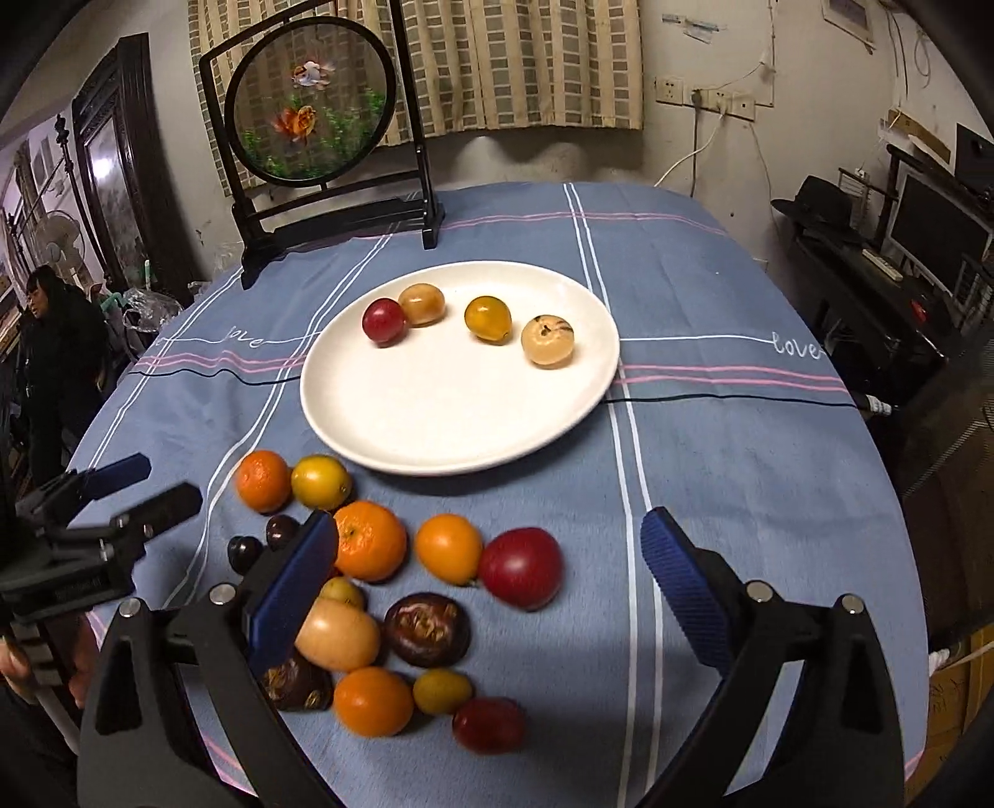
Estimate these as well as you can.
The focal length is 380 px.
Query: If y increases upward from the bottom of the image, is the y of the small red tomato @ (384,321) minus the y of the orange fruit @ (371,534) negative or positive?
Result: Positive
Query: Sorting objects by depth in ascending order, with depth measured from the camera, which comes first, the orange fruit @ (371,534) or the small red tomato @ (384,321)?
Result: The orange fruit
